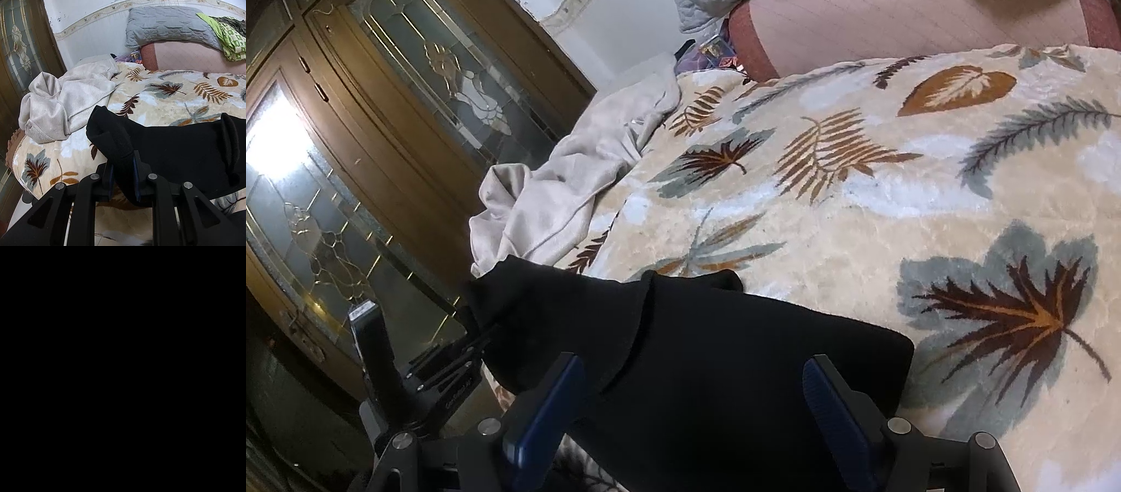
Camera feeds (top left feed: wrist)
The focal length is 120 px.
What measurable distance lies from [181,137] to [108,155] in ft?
0.417

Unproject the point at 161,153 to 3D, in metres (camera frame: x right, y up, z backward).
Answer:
(0.057, -0.046, -0.164)

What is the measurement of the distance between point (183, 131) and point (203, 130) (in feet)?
0.128

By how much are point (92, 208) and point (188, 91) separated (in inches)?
15.66

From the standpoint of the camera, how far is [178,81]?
16.02 inches

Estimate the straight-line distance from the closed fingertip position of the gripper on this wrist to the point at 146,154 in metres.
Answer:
0.054

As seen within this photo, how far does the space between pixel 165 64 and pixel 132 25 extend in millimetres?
320

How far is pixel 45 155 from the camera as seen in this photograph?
248 millimetres

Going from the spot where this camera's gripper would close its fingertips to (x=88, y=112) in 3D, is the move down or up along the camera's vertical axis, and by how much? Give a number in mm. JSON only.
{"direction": "up", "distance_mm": 65}

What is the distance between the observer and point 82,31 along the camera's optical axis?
0.813 meters

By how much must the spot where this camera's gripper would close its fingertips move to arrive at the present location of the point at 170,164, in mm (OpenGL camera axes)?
(68, -24, -19)

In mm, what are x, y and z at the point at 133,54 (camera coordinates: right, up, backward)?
(65, 409, -612)

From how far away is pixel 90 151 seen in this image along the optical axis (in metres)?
0.230

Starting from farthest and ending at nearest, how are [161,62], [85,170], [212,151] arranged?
[161,62] > [85,170] > [212,151]

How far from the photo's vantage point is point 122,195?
155 millimetres

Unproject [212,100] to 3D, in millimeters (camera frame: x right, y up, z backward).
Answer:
(266, 66, -268)

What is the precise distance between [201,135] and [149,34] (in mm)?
623

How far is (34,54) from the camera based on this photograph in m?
0.698

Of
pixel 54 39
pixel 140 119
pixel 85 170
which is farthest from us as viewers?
pixel 54 39

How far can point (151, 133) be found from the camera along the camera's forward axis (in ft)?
0.631

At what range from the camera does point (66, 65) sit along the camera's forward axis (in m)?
1.050

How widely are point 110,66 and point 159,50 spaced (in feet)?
1.013

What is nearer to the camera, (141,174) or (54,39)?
(141,174)

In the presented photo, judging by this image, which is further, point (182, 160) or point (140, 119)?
point (140, 119)

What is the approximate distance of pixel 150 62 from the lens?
605 mm

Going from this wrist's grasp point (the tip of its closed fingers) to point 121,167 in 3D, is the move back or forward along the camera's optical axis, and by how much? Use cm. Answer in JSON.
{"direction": "back", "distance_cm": 3.1}

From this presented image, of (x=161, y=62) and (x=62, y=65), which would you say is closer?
(x=161, y=62)
